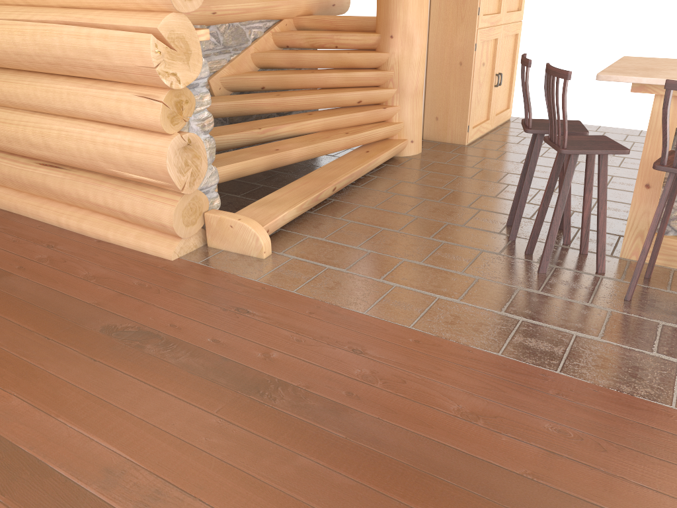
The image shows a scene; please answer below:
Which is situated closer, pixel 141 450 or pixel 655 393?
pixel 141 450

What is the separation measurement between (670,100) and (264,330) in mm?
2517

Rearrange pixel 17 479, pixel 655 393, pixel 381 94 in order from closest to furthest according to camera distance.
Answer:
1. pixel 17 479
2. pixel 655 393
3. pixel 381 94

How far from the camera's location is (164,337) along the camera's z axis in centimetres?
326

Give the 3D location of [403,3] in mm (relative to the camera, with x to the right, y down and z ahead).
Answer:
(670, -2575, 6033)

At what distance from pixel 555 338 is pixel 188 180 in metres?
2.53

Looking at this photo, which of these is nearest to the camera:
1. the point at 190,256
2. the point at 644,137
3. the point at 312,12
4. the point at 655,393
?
the point at 655,393

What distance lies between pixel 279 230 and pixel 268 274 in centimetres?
78

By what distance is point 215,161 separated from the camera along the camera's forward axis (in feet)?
15.7

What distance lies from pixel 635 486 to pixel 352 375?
1303 mm

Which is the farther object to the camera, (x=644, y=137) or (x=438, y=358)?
(x=644, y=137)

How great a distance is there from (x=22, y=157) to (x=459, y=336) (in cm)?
400

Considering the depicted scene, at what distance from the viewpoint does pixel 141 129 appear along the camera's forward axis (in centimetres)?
400

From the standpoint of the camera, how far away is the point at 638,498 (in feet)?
7.32

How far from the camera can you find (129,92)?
12.8 feet

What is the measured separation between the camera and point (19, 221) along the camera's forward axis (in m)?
4.86

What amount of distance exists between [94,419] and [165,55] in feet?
7.27

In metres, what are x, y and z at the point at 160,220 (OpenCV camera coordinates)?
(-1.25, -0.23, 4.11)

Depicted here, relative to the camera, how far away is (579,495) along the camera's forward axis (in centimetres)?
225

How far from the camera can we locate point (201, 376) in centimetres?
293

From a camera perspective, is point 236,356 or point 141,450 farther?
point 236,356

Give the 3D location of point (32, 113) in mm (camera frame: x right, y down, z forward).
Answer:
(-2423, -1111, 4636)

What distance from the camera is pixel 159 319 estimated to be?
3.44 m
